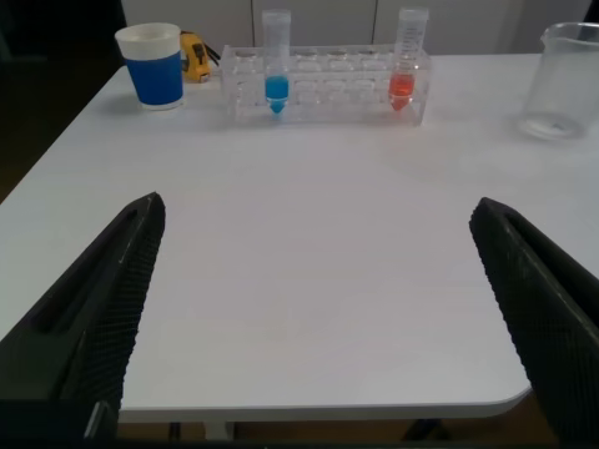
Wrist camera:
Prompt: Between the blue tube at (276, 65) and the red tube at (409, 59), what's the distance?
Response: Approx. 5.9 in

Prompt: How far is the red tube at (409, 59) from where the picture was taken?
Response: Approx. 17.8 in

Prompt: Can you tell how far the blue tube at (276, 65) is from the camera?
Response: Approx. 18.0 in

